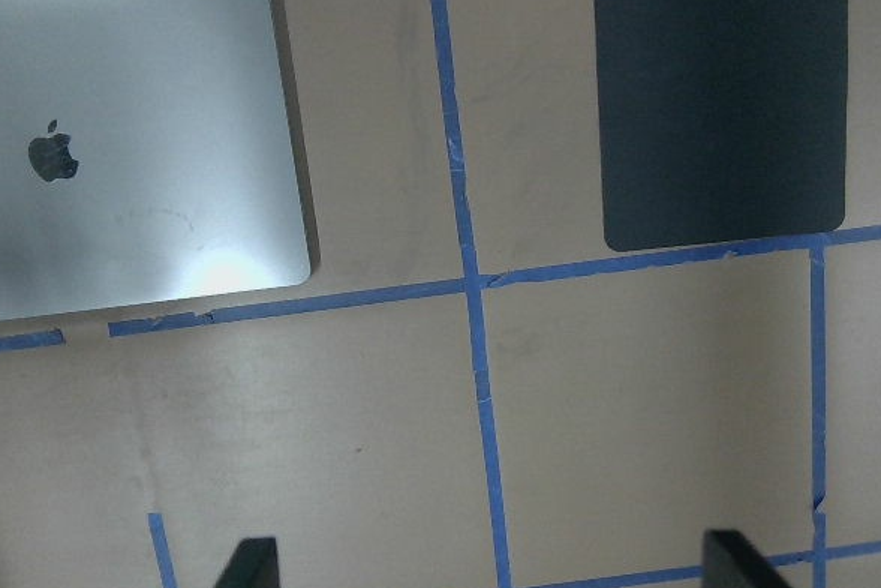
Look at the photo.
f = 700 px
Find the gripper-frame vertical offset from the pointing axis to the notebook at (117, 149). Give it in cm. 12.4 up
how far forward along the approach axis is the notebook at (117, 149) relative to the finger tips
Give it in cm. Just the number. 29.8
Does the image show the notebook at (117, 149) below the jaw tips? no
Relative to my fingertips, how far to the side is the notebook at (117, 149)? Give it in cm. 21.8 to the left
